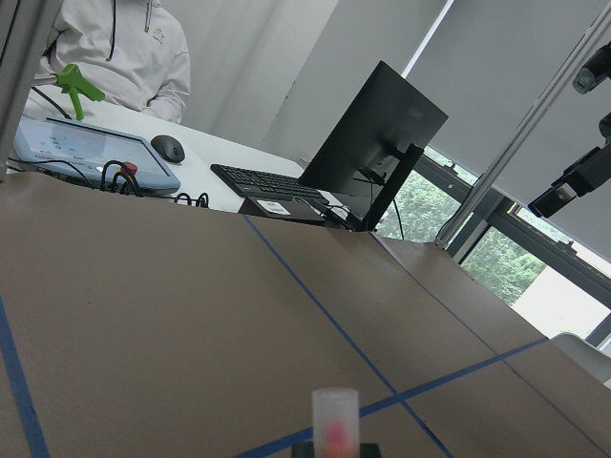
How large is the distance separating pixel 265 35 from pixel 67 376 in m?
2.361

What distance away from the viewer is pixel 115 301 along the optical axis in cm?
43.1

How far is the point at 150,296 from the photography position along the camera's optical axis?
467 mm

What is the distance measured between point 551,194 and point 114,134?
2.851 feet

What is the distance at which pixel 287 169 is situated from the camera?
64.73 inches

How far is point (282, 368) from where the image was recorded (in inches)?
18.90

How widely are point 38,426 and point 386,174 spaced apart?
3.642 feet

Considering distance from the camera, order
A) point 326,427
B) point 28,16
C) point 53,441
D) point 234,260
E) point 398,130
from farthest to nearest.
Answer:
1. point 398,130
2. point 234,260
3. point 28,16
4. point 53,441
5. point 326,427

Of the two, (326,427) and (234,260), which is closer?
(326,427)

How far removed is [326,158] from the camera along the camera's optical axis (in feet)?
3.350

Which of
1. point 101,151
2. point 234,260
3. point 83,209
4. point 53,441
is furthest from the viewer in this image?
point 101,151

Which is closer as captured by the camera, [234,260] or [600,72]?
[600,72]

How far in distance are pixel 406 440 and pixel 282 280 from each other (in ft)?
0.888

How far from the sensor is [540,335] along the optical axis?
1.156 meters

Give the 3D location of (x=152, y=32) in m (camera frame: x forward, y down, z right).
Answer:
(1.652, -0.740, -0.572)

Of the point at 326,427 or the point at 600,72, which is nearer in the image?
the point at 326,427

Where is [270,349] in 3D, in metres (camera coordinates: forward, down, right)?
(0.499, 0.134, -0.039)

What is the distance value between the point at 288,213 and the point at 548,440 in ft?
2.159

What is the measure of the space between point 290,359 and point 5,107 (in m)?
0.397

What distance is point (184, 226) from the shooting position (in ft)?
2.075

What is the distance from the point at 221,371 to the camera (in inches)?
16.88

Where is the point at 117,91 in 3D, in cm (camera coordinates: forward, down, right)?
(153.5, -48.5, -65.0)

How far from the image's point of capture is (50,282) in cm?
40.7
